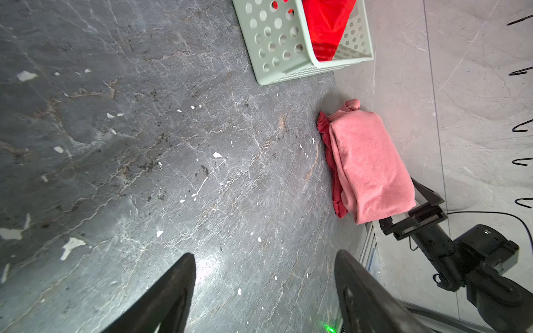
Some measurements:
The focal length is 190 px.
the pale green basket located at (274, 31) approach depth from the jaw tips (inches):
6.6
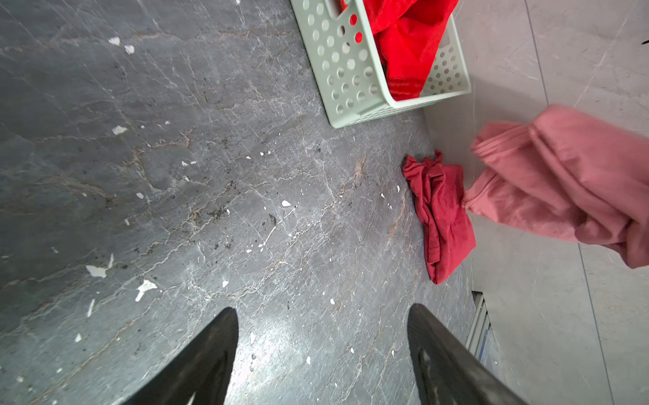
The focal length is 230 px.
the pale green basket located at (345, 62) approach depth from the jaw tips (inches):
7.5
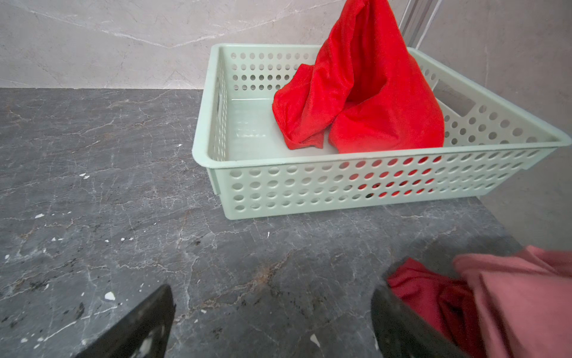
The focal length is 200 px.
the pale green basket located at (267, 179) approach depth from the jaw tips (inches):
3.3
